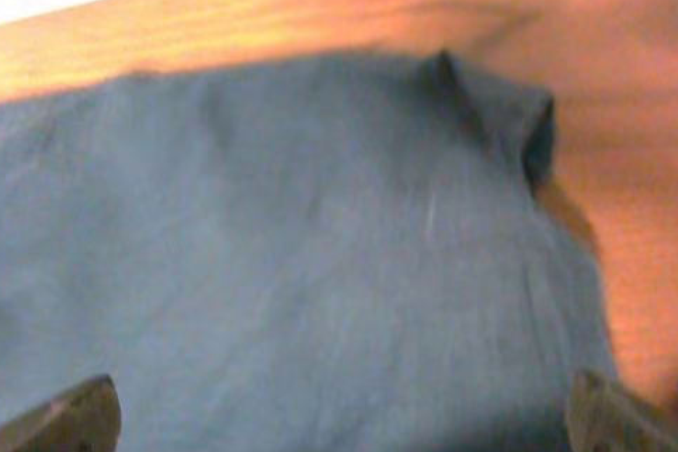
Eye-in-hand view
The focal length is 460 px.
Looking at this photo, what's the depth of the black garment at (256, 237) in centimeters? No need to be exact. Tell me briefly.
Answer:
Maybe 25 centimetres.
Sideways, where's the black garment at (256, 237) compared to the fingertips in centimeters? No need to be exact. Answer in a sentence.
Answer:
It's 5 centimetres left.
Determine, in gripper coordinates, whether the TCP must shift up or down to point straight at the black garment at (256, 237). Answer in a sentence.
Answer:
It's down in the gripper's frame.
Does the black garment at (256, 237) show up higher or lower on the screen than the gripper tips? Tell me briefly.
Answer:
In the image, the black garment at (256, 237) appears higher than the gripper tips.
